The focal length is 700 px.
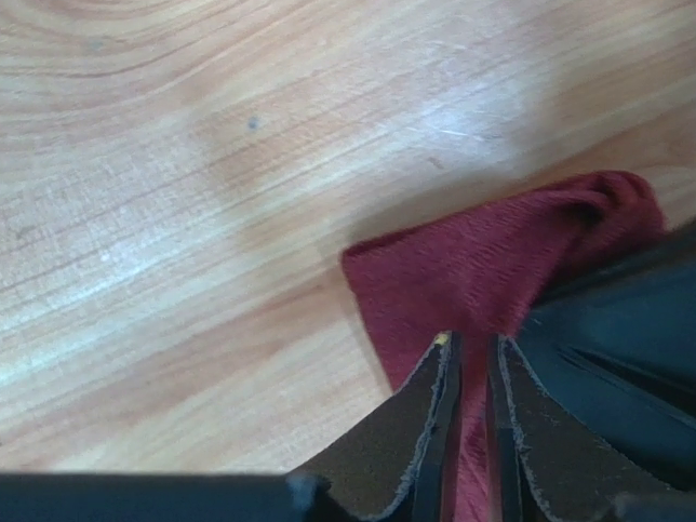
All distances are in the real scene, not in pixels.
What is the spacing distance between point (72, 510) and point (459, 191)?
0.150m

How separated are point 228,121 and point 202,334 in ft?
0.167

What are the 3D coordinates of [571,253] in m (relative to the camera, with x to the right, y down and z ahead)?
(0.053, -0.002, 0.160)

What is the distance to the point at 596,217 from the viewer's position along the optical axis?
16.5cm

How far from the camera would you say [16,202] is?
16.5cm

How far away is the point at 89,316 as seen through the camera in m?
0.173

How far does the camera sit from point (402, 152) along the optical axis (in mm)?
172

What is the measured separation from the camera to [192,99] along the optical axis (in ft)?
0.536

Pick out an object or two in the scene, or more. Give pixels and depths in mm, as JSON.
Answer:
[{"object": "maroon napkin", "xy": [474, 267], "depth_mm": 165}]

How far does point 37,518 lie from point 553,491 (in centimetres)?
5.1

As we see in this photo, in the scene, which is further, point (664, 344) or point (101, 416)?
point (101, 416)

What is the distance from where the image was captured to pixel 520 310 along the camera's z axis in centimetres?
15.5

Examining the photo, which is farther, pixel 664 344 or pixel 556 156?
pixel 556 156

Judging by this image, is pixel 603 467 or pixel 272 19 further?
pixel 272 19

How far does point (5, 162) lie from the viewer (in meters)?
0.162

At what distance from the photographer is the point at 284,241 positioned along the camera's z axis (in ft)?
0.570

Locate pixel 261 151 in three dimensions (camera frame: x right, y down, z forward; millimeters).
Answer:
(-19, -25, 168)

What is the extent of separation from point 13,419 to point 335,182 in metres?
0.092
